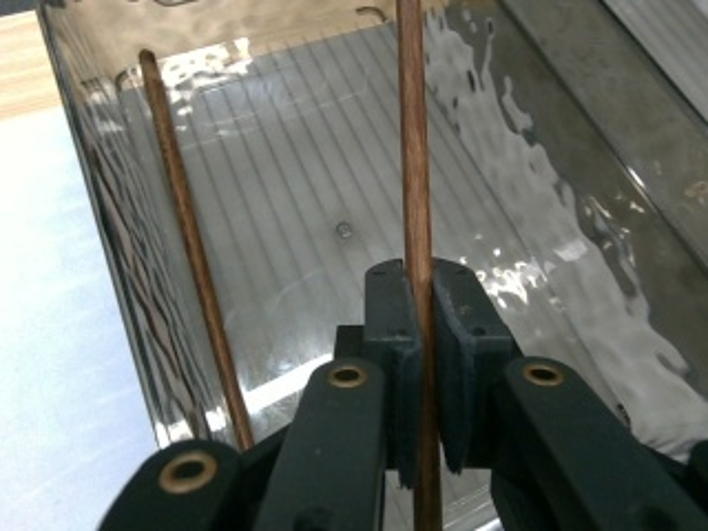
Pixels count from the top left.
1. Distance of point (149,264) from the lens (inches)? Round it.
7 in or so.
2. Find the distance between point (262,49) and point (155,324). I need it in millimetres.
It's about 174 mm.
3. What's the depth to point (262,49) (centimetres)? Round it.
Approximately 26 cm.
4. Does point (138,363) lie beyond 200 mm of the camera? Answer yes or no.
No
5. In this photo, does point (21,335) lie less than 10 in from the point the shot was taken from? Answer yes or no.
Yes
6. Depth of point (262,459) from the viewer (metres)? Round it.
It's about 0.06 m away.
